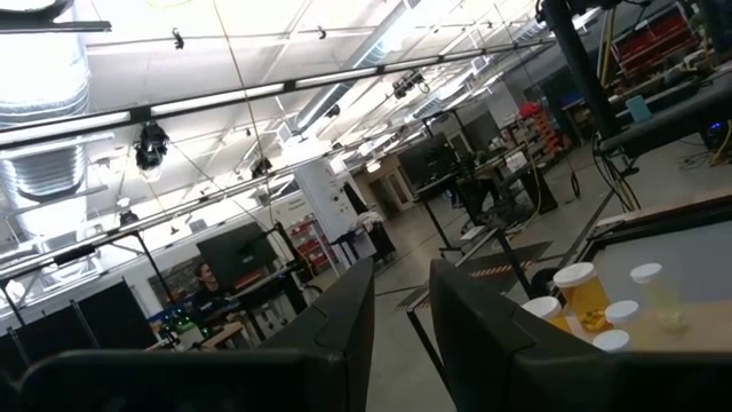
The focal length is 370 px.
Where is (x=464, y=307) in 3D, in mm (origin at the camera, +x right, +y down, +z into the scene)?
(20, 20, 77)

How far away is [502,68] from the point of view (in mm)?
5056

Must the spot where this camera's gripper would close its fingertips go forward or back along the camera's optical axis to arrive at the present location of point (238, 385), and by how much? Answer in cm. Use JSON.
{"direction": "back", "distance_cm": 7.4}

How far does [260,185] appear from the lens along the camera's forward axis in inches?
191.19

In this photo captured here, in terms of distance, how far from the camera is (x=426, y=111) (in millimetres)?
5138

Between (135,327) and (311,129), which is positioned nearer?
(135,327)

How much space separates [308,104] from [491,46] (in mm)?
2540

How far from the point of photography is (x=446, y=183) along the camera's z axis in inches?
152.45

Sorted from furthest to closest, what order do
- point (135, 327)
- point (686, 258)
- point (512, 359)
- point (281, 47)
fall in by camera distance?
point (281, 47) > point (135, 327) > point (686, 258) > point (512, 359)

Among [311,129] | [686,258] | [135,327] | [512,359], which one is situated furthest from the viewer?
[311,129]

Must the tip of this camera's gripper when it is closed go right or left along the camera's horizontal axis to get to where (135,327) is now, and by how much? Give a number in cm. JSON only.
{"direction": "left", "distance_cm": 167.9}

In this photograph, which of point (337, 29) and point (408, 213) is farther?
point (408, 213)

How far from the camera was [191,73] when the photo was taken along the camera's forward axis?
3250 mm

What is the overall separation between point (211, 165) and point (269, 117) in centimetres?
98.7

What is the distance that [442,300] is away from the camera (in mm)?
91

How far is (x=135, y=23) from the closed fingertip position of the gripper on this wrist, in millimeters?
3140

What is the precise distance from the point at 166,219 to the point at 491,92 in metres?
4.62

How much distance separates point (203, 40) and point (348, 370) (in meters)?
3.47

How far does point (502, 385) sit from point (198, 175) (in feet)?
17.08

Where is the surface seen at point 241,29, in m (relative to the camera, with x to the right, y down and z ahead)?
(-1.062, -1.505, 3.068)

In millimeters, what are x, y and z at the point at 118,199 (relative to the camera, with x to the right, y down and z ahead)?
(-2987, -119, 4371)

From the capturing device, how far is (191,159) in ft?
14.52

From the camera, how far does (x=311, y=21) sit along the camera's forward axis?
3.40 metres

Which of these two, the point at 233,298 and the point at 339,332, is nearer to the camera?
the point at 339,332

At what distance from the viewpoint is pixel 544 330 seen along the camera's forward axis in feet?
0.21

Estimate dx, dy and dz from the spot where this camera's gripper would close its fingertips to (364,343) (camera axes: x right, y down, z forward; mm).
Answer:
(-11, 11, -28)

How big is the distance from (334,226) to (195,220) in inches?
70.38
